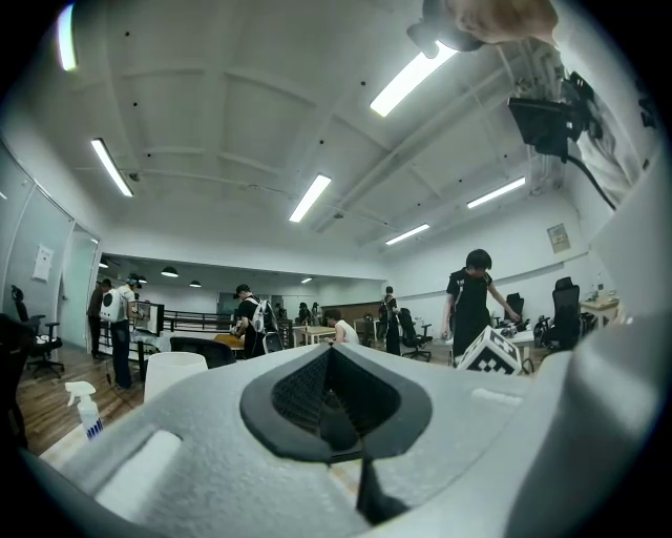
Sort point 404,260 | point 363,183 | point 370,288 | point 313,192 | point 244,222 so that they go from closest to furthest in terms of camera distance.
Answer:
point 313,192 < point 363,183 < point 244,222 < point 404,260 < point 370,288

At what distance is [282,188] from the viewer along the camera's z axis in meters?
3.067

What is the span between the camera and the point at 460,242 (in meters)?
3.685

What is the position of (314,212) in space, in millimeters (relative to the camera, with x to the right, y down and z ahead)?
(-482, -1360, 3852)

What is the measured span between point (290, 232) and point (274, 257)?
82.6 centimetres

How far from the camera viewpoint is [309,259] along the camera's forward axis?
13.459ft

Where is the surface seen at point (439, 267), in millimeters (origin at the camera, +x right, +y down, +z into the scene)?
(3077, 15, 4134)

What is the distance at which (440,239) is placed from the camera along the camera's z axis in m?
4.155

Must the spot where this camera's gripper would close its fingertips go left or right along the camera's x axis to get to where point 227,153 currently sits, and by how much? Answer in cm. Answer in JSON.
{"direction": "left", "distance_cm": 183.0}

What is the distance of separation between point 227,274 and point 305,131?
5.646 meters

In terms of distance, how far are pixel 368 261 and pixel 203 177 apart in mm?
4724

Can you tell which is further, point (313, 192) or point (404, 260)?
point (404, 260)

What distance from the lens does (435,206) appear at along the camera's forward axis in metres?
3.154

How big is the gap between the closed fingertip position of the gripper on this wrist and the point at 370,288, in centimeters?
619.0

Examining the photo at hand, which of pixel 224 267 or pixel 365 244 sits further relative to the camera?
pixel 365 244

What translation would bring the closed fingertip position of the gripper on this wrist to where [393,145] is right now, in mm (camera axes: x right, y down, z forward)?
(928, -1966, 1948)

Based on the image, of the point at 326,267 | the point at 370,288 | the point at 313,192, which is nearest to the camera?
the point at 313,192

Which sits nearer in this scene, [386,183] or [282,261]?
[386,183]

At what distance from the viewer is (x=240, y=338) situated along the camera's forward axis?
2303 mm

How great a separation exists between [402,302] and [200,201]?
6.463 m

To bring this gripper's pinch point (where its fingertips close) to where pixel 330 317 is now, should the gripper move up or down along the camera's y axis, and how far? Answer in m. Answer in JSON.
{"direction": "down", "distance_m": 0.774}

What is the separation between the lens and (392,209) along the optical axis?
365.0 centimetres

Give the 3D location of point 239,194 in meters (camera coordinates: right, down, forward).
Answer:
(-2.096, -1.614, 3.082)

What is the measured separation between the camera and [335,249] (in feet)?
15.186

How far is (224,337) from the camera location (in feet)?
7.800

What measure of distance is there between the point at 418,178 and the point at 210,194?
4.457 meters

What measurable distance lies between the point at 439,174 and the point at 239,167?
3.783 meters
